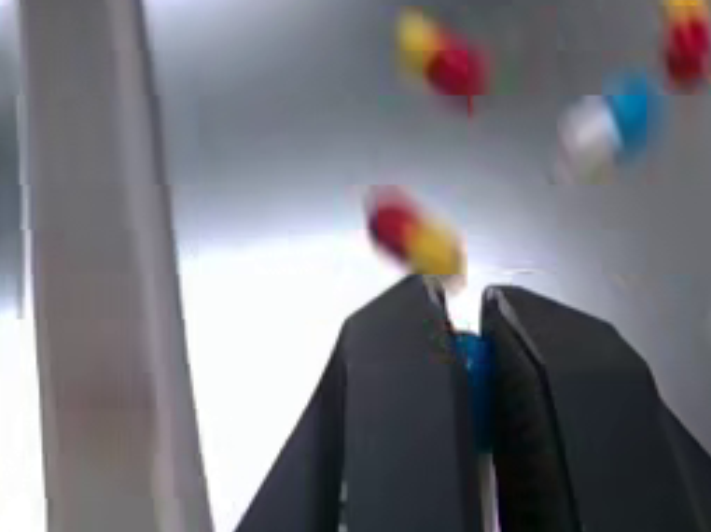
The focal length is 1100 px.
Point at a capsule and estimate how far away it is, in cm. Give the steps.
Position in the image: (412, 236)
Endpoints: (368, 204), (463, 273)
Size in pixels = √((463 − 368)² + (273 − 204)²) = 117 px
True size ≈ 2.1 cm
Distance from the camera = focal length × true size ÷ size in pixels = 1100 × 2.1 ÷ 117 = 19.7 cm
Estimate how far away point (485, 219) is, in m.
0.19
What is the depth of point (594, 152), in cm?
19.9
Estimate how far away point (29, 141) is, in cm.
17.9
